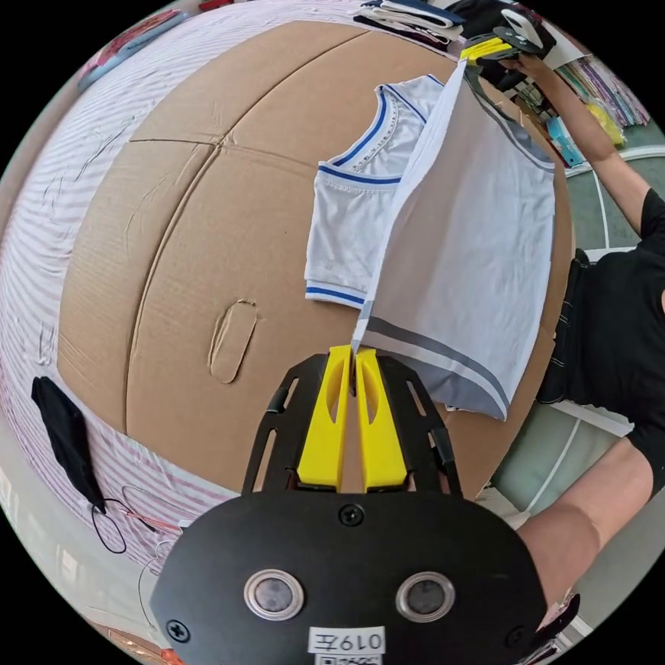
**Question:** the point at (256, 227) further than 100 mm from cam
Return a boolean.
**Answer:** True

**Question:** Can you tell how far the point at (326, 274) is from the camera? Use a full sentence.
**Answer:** Looking through the camera, the point at (326, 274) is about 252 mm away.

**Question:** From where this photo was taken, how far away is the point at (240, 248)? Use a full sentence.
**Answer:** The point at (240, 248) sits 242 mm from the camera.

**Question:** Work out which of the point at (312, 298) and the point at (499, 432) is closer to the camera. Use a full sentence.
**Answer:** Checking the point at (312, 298) against the point at (499, 432), the one with less depth is the point at (312, 298).

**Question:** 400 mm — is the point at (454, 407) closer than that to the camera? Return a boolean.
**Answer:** True

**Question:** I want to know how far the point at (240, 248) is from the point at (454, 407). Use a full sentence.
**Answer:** Measured point to point, the point at (240, 248) and the point at (454, 407) are 362 mm apart.

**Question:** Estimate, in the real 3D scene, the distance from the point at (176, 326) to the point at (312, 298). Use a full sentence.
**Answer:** A string stretched from the point at (176, 326) to the point at (312, 298) would measure 191 mm.

